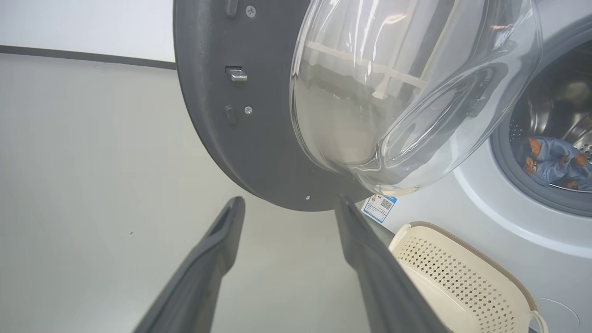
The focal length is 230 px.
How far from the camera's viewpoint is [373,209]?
0.639m

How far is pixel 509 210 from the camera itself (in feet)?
1.430

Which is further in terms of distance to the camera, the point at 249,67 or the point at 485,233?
the point at 485,233

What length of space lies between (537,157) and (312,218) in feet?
1.628

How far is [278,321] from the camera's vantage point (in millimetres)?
411

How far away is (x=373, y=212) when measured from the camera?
2.112 feet

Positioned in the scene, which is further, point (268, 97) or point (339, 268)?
point (339, 268)

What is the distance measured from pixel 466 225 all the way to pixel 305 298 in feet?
1.242

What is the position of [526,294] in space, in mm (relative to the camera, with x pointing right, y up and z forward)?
(445, -262, 413)

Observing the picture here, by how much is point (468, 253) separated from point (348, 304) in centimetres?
28.6

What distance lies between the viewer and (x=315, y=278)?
49.0cm

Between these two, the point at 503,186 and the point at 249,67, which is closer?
the point at 249,67

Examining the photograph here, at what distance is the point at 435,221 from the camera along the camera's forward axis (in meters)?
0.528

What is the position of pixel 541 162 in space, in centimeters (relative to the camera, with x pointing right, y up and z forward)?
(47.7, -0.5, 42.1)

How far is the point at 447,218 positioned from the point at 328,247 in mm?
282

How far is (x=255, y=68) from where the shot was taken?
154mm

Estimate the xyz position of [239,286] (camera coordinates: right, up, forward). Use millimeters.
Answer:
(-115, -252, 446)

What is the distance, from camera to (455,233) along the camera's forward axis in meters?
0.505

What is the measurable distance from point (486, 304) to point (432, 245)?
15.4 cm

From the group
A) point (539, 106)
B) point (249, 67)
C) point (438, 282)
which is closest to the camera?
point (249, 67)

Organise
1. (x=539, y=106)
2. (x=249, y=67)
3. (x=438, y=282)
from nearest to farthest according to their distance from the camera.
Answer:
1. (x=249, y=67)
2. (x=539, y=106)
3. (x=438, y=282)

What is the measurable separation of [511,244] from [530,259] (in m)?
0.042

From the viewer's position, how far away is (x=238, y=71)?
0.150m
